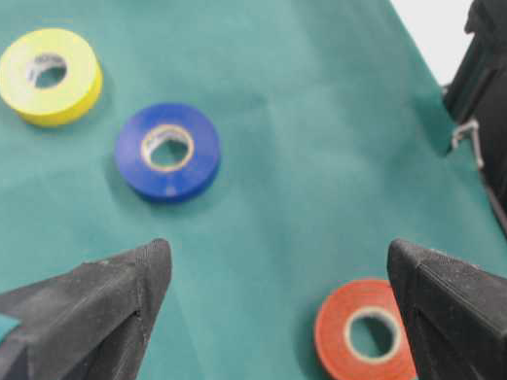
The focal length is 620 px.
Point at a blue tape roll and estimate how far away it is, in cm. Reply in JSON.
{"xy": [160, 123], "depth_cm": 46.0}
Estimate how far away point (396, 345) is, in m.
0.404
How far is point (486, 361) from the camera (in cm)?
10.1
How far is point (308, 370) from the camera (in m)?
0.415
